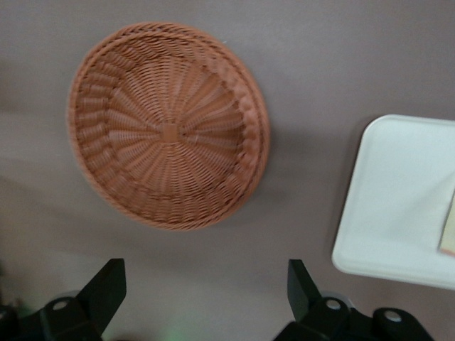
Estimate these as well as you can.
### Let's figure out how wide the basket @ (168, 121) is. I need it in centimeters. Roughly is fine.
Approx. 29 cm.

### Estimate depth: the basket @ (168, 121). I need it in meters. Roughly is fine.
Approx. 0.42 m.

